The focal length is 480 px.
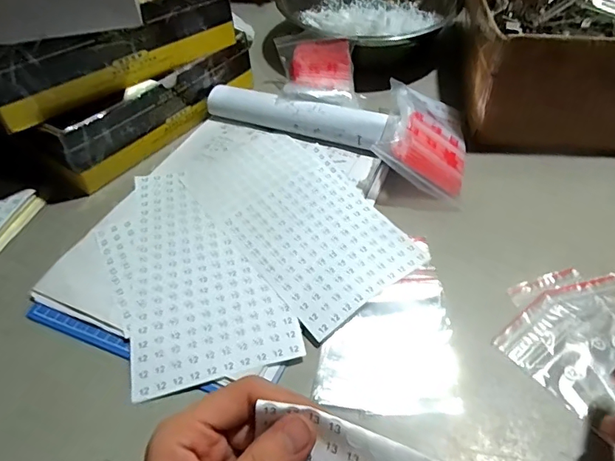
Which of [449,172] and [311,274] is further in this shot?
[449,172]

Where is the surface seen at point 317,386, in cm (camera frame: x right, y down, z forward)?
(0.8, 10.9, 34.2)

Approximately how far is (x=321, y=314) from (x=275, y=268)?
6.1 cm

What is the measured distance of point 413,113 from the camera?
47.0cm

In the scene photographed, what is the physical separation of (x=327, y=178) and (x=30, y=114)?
27.0 cm

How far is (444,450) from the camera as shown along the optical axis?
31.2 cm

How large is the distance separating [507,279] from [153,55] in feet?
1.310

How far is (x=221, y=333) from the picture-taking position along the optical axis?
36.9 centimetres

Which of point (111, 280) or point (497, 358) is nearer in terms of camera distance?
point (497, 358)

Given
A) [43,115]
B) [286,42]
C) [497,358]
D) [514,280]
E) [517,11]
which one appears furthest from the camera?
[517,11]

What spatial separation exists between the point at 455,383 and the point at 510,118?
28.5 centimetres

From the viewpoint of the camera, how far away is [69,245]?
441 mm

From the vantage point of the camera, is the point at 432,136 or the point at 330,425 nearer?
the point at 330,425

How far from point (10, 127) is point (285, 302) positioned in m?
0.280

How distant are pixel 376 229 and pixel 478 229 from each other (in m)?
0.097

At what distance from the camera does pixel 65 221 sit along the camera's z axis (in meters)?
0.460

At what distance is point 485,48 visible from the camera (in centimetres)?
46.0

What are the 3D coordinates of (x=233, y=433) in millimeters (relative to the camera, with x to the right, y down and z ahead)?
(-40, 110, 271)

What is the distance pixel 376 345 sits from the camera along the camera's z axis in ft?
1.187

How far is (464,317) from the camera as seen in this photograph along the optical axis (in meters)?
0.371

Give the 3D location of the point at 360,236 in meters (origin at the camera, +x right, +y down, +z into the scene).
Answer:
(0.048, 0.005, 0.417)

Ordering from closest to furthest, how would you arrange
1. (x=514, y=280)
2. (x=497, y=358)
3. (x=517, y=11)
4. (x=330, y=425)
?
(x=330, y=425), (x=497, y=358), (x=514, y=280), (x=517, y=11)

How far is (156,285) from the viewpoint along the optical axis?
0.400 metres
